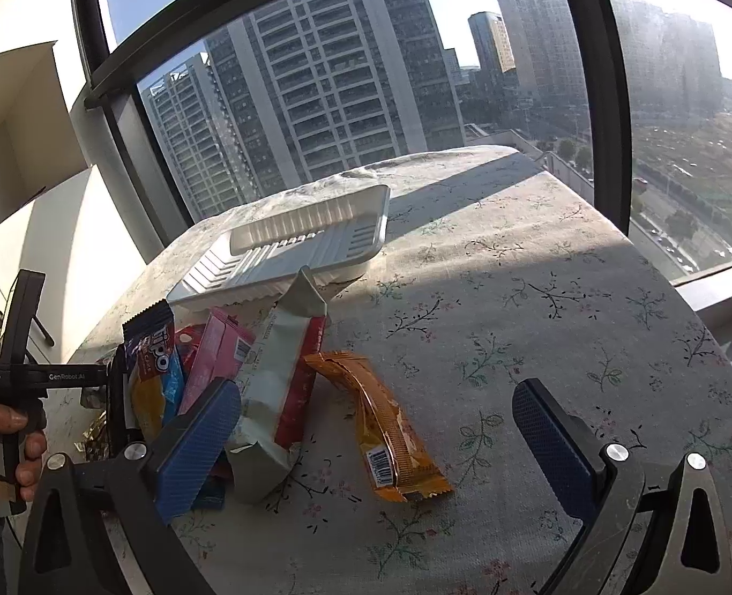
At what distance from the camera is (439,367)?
0.616 feet

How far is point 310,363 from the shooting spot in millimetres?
192

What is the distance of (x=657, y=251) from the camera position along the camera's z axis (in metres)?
0.615

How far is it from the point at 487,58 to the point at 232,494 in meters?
0.704

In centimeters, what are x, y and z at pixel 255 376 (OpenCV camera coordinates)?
(-6.4, 4.6, 18.3)

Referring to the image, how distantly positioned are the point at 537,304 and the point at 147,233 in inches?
32.37

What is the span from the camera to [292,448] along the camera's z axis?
161 mm

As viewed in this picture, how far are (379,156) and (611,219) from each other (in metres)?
0.534

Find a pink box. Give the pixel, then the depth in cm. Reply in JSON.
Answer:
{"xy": [214, 361], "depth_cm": 18.6}

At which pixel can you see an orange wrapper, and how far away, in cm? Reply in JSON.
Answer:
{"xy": [386, 419], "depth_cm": 13.7}

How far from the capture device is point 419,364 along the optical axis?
0.195 metres

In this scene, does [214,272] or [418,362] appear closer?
[418,362]

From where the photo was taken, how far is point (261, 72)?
54.5 centimetres

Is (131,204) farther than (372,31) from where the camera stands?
Yes

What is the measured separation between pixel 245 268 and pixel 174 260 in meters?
0.238

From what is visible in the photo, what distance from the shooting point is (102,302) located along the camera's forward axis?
0.550 m

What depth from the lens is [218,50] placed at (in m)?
0.510

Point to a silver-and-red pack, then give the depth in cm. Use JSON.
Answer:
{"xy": [284, 371], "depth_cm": 18.9}

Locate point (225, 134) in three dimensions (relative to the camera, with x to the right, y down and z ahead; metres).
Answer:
(-0.319, -0.365, 0.638)

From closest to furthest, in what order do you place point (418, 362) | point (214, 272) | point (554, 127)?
1. point (418, 362)
2. point (214, 272)
3. point (554, 127)
